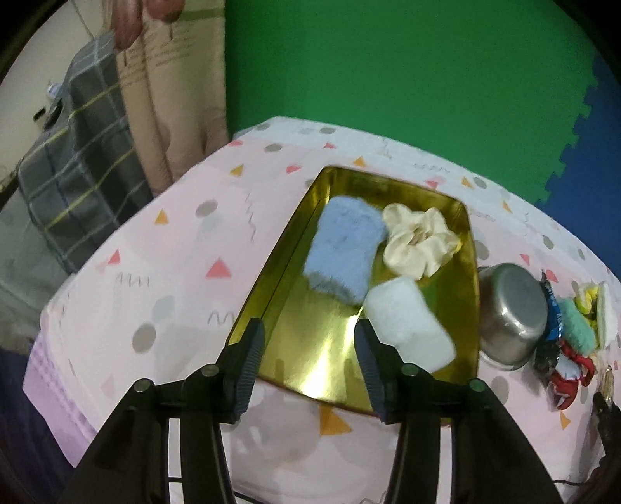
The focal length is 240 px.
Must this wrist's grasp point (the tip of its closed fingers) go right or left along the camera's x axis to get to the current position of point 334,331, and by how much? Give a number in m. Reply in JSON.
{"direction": "right", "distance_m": 0.022}

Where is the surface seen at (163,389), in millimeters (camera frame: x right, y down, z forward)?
(-54, 47, 68)

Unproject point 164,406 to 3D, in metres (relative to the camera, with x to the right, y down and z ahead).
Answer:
(-0.051, 0.051, 0.063)

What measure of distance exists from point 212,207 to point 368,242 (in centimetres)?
20.3

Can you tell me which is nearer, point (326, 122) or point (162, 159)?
point (162, 159)

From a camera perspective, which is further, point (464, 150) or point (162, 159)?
point (162, 159)

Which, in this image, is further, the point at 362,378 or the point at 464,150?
the point at 464,150

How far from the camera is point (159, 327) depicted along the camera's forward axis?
0.19 m

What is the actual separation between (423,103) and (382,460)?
0.51 m

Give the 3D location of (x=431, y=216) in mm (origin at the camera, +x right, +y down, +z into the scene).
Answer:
(136, -52, 237)

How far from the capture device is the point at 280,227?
0.27m

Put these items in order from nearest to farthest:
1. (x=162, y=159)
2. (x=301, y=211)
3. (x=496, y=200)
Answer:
(x=301, y=211) → (x=496, y=200) → (x=162, y=159)

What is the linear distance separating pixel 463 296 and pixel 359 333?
0.14m

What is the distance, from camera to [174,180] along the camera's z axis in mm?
423

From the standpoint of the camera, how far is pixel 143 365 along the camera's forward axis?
0.551ft

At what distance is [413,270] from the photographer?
0.695 feet

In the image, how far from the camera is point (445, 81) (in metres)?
0.27

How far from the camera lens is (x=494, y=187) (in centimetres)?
33.1

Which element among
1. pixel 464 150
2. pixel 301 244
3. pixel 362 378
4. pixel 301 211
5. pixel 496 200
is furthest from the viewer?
pixel 464 150

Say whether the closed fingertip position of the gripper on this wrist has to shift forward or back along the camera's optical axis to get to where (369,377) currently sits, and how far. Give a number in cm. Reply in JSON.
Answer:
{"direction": "back", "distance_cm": 4.3}

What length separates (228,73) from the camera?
1.481ft

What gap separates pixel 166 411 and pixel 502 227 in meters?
0.42

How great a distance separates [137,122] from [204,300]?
1.254ft

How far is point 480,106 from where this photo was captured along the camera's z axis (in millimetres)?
267

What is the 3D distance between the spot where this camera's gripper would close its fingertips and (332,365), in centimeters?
7.2

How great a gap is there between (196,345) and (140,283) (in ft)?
0.36

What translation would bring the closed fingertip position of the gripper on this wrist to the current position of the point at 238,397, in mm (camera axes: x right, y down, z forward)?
(-24, 12, -59)
